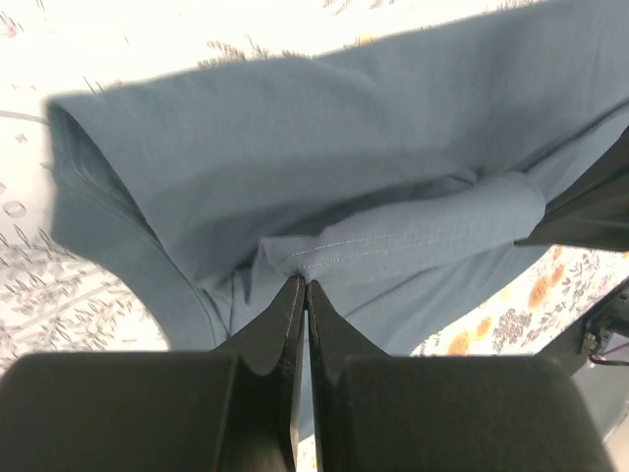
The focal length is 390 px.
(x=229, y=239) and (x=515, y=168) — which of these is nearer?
(x=229, y=239)

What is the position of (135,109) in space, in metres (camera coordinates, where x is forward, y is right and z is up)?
(0.167, -0.075, 0.057)

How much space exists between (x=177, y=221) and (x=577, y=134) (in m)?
0.407

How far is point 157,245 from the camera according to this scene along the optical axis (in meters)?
0.192

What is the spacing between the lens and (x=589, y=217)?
244 mm

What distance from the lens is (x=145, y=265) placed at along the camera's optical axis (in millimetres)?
192

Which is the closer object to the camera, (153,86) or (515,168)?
(153,86)

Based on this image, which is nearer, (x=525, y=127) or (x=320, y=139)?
(x=320, y=139)

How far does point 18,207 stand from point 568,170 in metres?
0.451

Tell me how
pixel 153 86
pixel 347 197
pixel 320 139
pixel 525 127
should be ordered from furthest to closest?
pixel 525 127 → pixel 347 197 → pixel 320 139 → pixel 153 86

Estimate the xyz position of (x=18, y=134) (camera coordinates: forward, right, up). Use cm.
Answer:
(14.9, -11.3, 4.1)

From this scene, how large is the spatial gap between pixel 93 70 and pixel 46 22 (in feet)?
0.068

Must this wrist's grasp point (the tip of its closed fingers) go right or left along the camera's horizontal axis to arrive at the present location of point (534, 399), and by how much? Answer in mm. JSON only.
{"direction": "right", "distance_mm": 20}

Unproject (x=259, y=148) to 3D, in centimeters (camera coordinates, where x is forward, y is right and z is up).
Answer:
(20.6, -2.5, 4.8)

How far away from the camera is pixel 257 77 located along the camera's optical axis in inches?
7.61

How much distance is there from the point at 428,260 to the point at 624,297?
0.618m

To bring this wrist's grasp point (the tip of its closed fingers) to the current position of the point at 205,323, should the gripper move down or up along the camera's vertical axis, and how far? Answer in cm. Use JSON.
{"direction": "down", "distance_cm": 3.0}

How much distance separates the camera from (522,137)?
33.6 cm

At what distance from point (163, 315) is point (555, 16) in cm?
37.1

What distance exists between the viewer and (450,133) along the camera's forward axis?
0.282m

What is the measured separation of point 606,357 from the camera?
25.52 inches

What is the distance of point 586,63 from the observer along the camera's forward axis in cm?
35.8

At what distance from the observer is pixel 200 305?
215mm

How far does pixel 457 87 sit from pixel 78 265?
263 mm

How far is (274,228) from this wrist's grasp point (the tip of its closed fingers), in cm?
7.9

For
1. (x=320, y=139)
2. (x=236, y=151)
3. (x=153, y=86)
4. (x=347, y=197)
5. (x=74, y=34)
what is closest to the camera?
(x=74, y=34)

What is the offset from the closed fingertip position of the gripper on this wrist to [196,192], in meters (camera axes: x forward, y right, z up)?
(0.040, -0.053, 0.041)
